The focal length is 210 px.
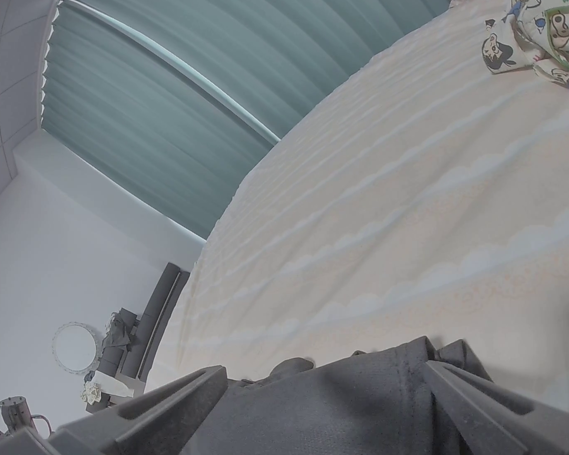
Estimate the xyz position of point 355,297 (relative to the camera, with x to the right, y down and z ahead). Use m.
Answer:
(0.053, 0.052, 0.147)

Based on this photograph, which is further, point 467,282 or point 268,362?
point 268,362

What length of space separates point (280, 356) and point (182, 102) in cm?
180.2

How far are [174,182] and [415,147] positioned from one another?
220.2 cm

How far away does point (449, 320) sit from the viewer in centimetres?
8.4

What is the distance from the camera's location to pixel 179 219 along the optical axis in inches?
93.90

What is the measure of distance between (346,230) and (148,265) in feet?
8.024

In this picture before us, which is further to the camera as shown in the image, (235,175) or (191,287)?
(235,175)

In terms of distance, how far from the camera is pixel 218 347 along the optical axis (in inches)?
11.29

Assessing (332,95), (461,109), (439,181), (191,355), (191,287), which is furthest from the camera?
(332,95)

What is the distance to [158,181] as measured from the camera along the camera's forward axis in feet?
6.640

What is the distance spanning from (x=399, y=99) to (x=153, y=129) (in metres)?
1.941

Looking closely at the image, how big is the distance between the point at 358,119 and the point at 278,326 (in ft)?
1.294

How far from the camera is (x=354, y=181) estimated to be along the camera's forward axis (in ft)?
0.837

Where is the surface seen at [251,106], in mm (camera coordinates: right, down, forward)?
(-243, -826, 1406)

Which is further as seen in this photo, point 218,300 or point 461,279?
point 218,300

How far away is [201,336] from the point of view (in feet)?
1.246

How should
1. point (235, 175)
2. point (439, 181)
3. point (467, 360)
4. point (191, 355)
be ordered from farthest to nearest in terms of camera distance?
1. point (235, 175)
2. point (191, 355)
3. point (439, 181)
4. point (467, 360)

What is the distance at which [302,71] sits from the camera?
1181 mm

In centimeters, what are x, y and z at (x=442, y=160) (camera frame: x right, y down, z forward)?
(13.4, -6.4, 15.5)

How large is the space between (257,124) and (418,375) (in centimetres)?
164.6

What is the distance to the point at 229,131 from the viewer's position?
1560 mm

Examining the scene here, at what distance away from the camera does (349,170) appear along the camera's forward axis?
11.20 inches
